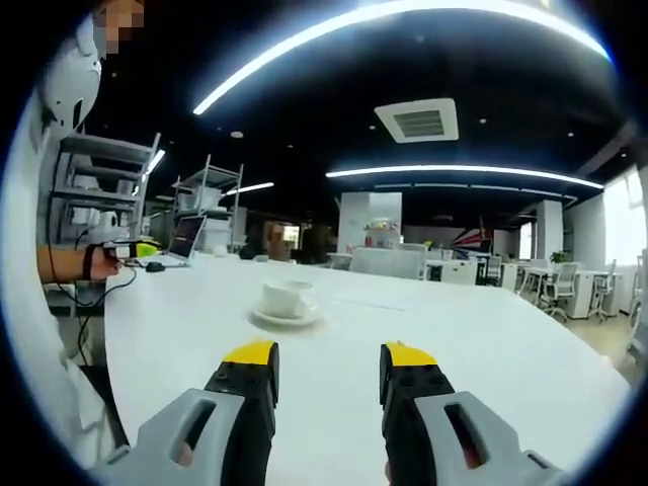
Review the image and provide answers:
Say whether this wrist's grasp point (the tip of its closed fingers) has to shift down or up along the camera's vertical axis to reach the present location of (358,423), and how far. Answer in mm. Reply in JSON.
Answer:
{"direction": "down", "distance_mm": 110}

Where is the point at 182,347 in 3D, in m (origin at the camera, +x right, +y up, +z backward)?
(-0.209, -0.148, -0.228)

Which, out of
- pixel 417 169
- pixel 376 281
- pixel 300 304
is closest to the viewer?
pixel 300 304

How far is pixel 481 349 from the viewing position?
0.268 meters

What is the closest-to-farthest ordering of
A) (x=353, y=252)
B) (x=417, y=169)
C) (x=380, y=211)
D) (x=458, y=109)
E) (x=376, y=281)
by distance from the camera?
(x=376, y=281) < (x=353, y=252) < (x=458, y=109) < (x=417, y=169) < (x=380, y=211)

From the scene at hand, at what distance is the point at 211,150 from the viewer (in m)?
3.572

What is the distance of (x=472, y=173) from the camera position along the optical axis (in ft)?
12.164

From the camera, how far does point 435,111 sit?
1.914m

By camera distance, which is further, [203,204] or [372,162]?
[372,162]

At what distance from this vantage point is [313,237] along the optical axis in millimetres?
5564

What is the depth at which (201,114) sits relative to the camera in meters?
2.205

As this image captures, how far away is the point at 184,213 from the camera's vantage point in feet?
9.219

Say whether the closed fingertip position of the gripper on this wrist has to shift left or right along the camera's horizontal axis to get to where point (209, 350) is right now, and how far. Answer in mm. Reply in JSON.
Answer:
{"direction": "left", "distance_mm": 180}

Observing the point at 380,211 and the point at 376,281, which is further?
the point at 380,211

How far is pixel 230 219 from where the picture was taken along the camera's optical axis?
3.055m

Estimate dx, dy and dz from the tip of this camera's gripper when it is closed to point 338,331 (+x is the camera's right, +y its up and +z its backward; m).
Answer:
(0.008, -0.108, -0.251)

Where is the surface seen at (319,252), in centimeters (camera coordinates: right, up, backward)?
(-23.1, -20.5, -555.1)

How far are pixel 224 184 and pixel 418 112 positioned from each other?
309.4 cm

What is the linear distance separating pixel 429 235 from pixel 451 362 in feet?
17.225

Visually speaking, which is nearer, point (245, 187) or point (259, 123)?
point (259, 123)

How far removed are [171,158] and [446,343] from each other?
5410 mm

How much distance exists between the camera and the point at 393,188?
5.237 meters

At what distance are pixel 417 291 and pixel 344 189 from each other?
5.312 m

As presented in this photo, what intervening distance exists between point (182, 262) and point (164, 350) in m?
0.816

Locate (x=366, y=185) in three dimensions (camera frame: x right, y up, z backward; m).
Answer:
(0.993, 1.555, -5.443)

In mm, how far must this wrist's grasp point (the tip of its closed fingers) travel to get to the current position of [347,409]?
116

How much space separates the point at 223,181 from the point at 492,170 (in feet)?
15.983
